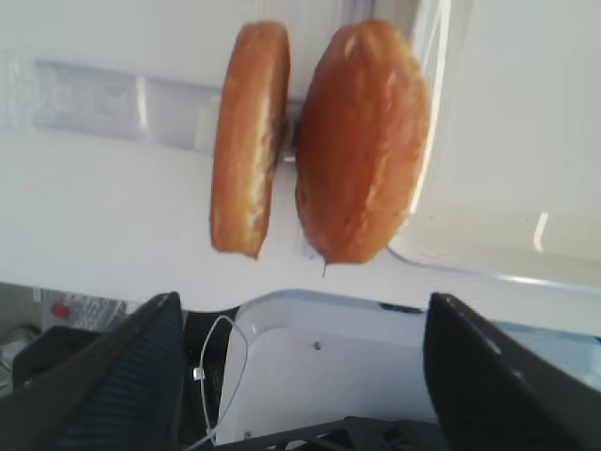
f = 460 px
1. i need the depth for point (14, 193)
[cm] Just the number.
25.9
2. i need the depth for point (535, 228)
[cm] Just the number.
25.9
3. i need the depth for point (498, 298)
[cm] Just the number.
27.3
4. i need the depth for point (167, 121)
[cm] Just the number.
24.6
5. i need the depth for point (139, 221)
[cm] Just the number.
26.3
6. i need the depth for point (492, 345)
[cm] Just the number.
8.9
